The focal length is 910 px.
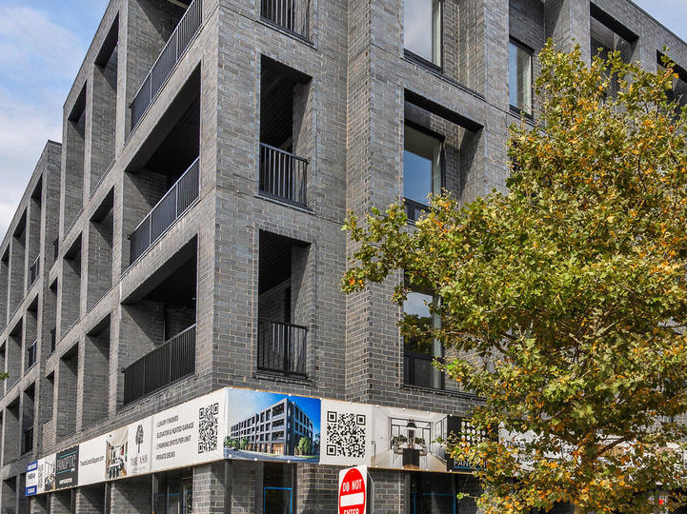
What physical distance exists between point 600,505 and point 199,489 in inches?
278

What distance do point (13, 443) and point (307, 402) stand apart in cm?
3043

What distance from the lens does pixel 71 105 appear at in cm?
3378

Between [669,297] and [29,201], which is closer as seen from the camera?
[669,297]

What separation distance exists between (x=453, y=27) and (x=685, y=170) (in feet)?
28.6

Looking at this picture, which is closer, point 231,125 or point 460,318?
point 460,318

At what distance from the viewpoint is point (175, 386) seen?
18.4 m

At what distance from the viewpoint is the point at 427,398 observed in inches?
730

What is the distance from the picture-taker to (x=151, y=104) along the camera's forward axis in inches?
875

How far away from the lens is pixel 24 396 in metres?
39.3

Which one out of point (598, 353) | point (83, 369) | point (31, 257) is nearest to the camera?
point (598, 353)

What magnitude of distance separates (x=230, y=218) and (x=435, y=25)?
816 cm

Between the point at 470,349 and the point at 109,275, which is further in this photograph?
the point at 109,275

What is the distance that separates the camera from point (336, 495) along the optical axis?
1755 centimetres

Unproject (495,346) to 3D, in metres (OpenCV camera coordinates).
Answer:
(2.64, 1.56, 15.69)

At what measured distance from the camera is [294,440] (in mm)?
16183

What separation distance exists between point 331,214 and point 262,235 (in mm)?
1449

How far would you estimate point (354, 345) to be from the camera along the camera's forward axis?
17982mm

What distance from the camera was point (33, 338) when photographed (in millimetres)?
39390

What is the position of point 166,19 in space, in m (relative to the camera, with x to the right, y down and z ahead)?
(-5.00, -6.75, 26.00)

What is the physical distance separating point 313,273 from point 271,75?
4.42 metres

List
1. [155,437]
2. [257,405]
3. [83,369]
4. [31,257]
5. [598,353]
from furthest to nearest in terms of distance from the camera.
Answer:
[31,257], [83,369], [155,437], [257,405], [598,353]

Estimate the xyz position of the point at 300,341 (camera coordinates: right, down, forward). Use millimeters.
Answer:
(-835, 1666, 18226)
